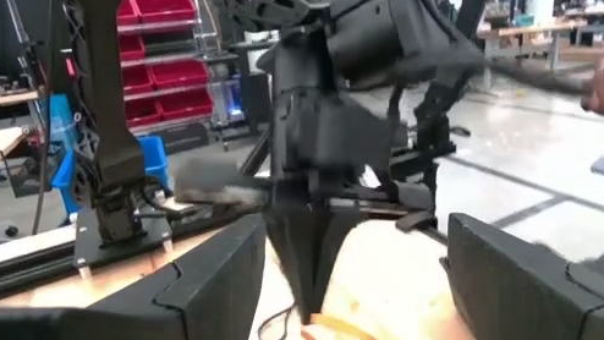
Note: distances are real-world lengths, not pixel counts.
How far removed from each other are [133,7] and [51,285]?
3242mm

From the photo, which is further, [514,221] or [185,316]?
[514,221]

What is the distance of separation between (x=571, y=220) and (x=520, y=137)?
1.49 meters

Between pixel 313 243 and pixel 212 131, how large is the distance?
3494 mm

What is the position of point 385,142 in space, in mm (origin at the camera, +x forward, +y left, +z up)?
(233, -50, 16)

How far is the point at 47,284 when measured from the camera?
0.53 metres

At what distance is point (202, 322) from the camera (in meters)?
0.07

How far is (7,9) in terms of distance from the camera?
3295 mm

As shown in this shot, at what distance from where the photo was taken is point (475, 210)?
7.459 feet

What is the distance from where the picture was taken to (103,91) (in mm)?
478

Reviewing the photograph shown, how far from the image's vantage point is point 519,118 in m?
3.88

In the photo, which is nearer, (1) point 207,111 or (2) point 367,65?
(2) point 367,65

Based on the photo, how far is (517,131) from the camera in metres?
3.48

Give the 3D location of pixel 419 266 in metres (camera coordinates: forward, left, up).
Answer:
(0.465, -0.141, -0.114)

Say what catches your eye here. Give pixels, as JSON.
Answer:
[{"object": "orange band", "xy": [339, 339]}]

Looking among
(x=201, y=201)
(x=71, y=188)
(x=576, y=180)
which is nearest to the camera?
(x=201, y=201)

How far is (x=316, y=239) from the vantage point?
258 millimetres

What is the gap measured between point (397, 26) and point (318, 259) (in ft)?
0.50
